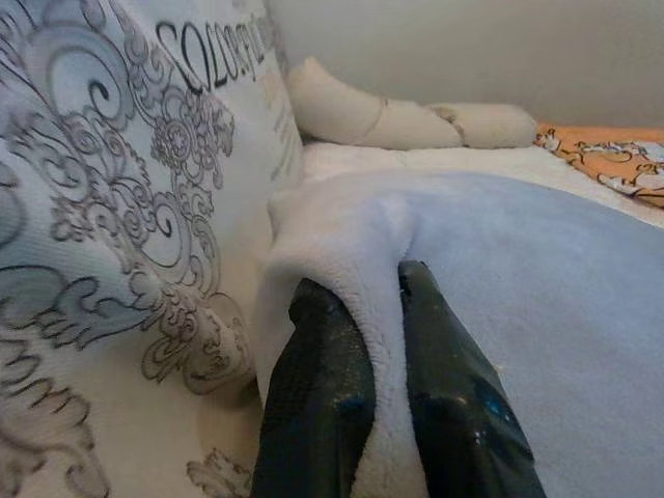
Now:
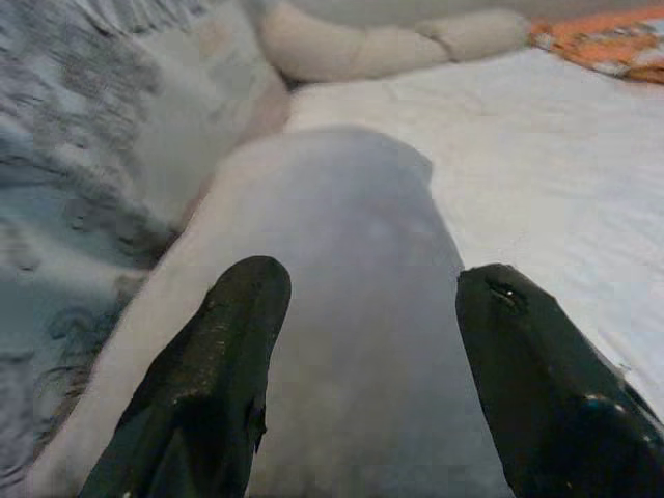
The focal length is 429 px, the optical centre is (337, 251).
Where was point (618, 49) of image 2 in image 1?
[620, 166]
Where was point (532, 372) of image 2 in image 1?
on the gripper
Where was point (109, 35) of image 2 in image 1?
[198, 92]
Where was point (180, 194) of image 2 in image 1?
[244, 287]
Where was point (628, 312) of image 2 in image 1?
out of view
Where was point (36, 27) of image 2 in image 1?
[142, 87]
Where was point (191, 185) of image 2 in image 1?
[251, 272]
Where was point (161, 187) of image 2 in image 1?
[231, 280]
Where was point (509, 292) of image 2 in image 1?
on the gripper
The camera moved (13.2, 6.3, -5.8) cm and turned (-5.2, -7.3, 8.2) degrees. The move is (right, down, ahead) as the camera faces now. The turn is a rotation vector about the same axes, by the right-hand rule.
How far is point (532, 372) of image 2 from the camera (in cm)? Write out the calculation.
In image 1: it moves with the camera, so can't triangulate
Estimated depth ≈ 6.7 cm
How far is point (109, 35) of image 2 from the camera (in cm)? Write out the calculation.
In image 1: (198, 92)
Lens distortion: small
Corrected for the turn = (198, 92) rotated by (5.2, 7.3, -8.2) degrees = (229, 71)
Shift in x = 229 - 109 = 120 px
Pixels from centre = 229 - 337 = -108 px
Depth = (focal length * move right - pixels from centre * move ahead) / shift = (429 * 13.2 - (-108) * (-5.8)) / 120 = (5662.8 - 626.4) / 120 = 5036.4 / 120 = 42.0 cm
